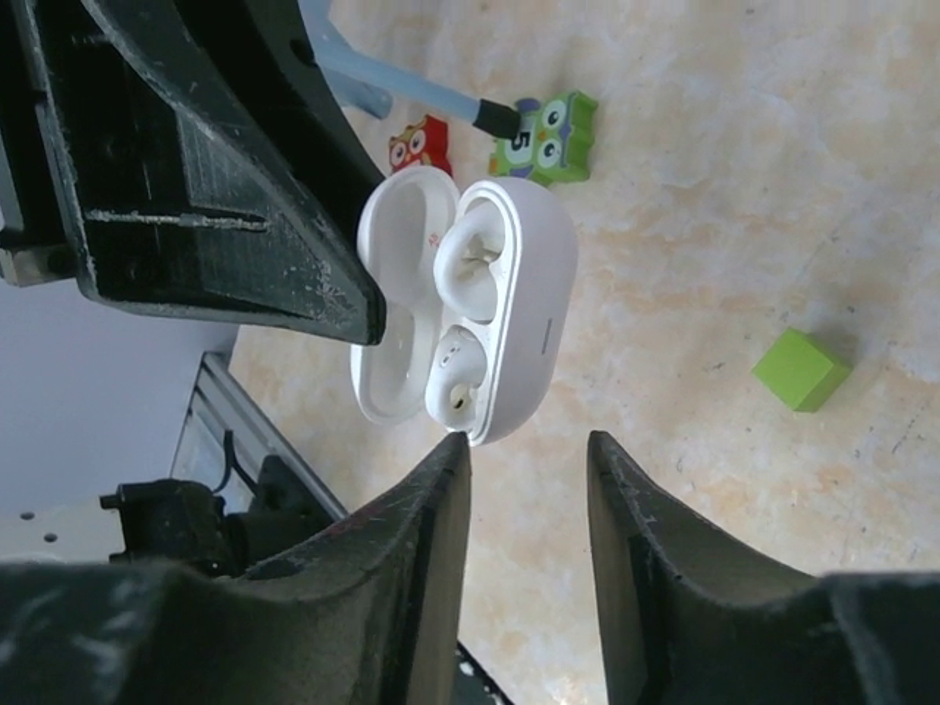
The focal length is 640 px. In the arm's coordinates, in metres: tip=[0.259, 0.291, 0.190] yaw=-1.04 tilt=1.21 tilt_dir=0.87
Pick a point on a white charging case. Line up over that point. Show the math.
White charging case: at (419, 206)
Going straight down, the gripper lands at: (796, 467)
Offset right in the image ≈ -0.006 m
Offset up in the image ≈ 0.051 m
Image right, in the arm's axes = (cos(yaw), sin(yaw)) = (cos(-1.04), sin(-1.04)) = (0.506, -0.862)
Image up, in the arm's axes = (-sin(yaw), cos(yaw)) = (0.862, 0.506)
Move = offset right · image right + offset up · image up = -0.006 · (0.506, -0.862) + 0.051 · (0.862, 0.506) = (0.041, 0.031) m
Goal = tip + move = (0.259, 0.291) + (0.041, 0.031) = (0.300, 0.322) m
Length of the move = √(0.041² + 0.031²) = 0.051 m
Lined up already (within 0.02 m)? 0.051 ≥ 0.02, so no
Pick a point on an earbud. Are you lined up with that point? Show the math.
Earbud: at (470, 248)
Going straight down, the gripper lands at: (796, 467)
Offset right in the image ≈ 0.004 m
Offset up in the image ≈ 0.041 m
Image right, in the arm's axes = (cos(yaw), sin(yaw)) = (cos(-1.04), sin(-1.04)) = (0.506, -0.862)
Image up, in the arm's axes = (-sin(yaw), cos(yaw)) = (0.862, 0.506)
Move = offset right · image right + offset up · image up = 0.004 · (0.506, -0.862) + 0.041 · (0.862, 0.506) = (0.037, 0.017) m
Goal = tip + move = (0.259, 0.291) + (0.037, 0.017) = (0.296, 0.308) m
Length of the move = √(0.037² + 0.017²) = 0.041 m
Lined up (within 0.02 m)? 0.041 ≥ 0.02, so no
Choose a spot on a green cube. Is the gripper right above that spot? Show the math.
Green cube: at (799, 370)
Going straight down, the gripper lands at: (796, 467)
Offset right in the image ≈ 0.014 m
Offset up in the image ≈ 0.037 m
Image right, in the arm's axes = (cos(yaw), sin(yaw)) = (cos(-1.04), sin(-1.04)) = (0.506, -0.862)
Image up, in the arm's axes = (-sin(yaw), cos(yaw)) = (0.862, 0.506)
Move = offset right · image right + offset up · image up = 0.014 · (0.506, -0.862) + 0.037 · (0.862, 0.506) = (0.039, 0.007) m
Goal = tip + move = (0.259, 0.291) + (0.039, 0.007) = (0.298, 0.298) m
Length of the move = √(0.039² + 0.007²) = 0.040 m
Lined up (within 0.02 m)? 0.040 ≥ 0.02, so no
